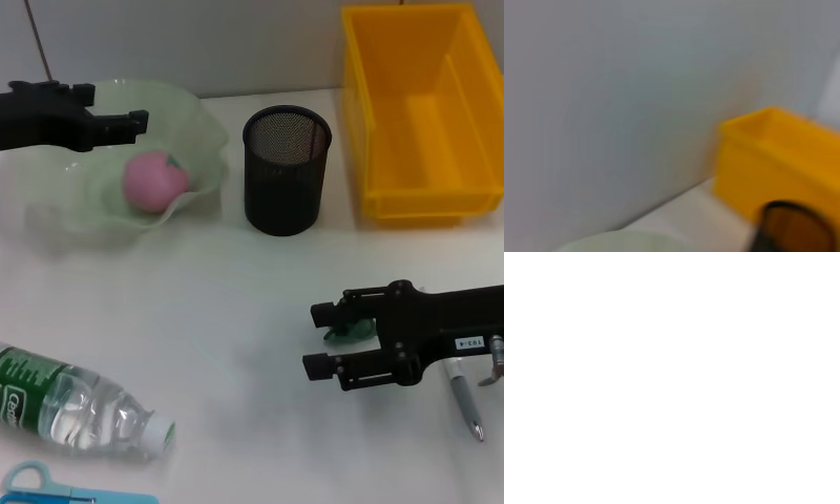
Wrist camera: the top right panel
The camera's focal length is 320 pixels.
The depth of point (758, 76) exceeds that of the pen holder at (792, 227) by 0.153 m.
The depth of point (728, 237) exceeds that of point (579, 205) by 0.078 m.
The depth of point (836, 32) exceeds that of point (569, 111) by 0.386 m.
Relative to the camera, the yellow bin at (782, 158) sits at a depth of 0.397 m.
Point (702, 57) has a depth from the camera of 0.387 m.
